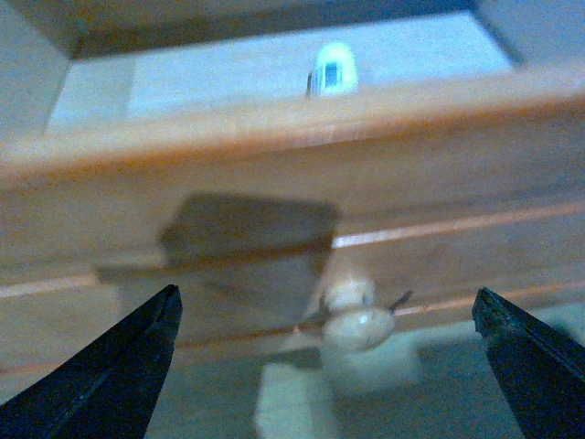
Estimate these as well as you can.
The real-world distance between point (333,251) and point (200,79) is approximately 9 inches.
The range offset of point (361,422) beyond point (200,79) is 3 inches.
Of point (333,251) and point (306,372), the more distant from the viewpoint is point (306,372).
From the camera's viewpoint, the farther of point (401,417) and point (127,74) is point (401,417).
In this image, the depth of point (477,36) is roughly 12 inches.
